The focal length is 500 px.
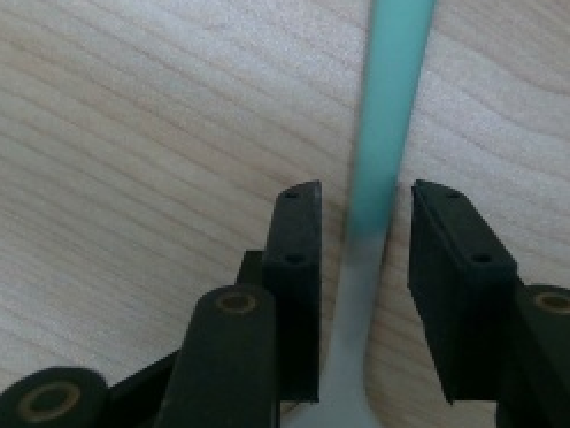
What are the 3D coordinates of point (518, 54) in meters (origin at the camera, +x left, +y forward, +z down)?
(-0.055, 0.111, -0.038)

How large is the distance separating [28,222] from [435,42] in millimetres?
106

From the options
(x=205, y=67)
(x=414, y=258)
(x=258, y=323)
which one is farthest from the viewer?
(x=205, y=67)

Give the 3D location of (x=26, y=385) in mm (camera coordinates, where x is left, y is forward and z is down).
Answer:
(30, 61, 20)

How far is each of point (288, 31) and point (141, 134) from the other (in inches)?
1.67

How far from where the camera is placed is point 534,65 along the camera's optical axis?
11.2 cm

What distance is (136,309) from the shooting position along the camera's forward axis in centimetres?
12.9

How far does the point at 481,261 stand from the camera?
0.07 metres

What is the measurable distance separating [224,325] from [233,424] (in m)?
0.02

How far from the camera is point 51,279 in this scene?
0.422 ft

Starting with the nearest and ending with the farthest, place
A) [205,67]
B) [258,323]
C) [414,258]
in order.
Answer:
1. [258,323]
2. [414,258]
3. [205,67]

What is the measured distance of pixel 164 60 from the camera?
4.61 inches

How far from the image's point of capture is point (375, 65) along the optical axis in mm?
111

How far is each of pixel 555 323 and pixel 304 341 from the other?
35mm

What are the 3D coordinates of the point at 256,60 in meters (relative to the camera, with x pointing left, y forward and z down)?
(0.007, 0.116, -0.036)

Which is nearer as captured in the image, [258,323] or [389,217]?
[258,323]

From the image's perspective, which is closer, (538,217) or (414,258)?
(414,258)

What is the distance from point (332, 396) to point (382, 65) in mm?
76

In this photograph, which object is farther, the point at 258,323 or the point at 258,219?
the point at 258,219

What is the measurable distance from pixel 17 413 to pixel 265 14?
3.60 inches

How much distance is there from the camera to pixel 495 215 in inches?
4.66

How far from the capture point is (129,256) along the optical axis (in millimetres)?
126

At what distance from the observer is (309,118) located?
11.7 cm
